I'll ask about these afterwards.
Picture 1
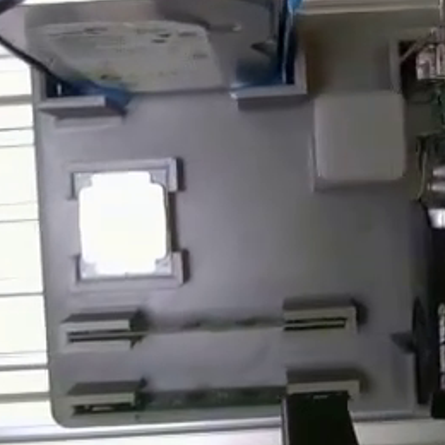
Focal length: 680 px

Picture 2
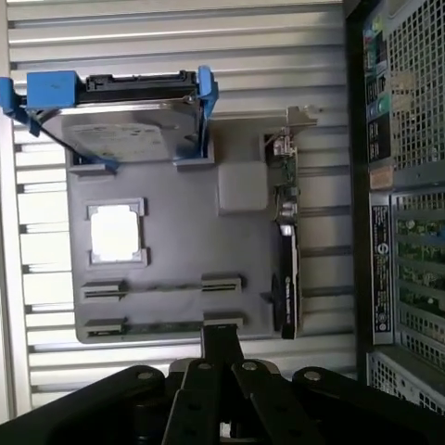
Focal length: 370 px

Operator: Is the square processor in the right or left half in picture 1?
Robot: left
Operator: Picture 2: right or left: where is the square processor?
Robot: left
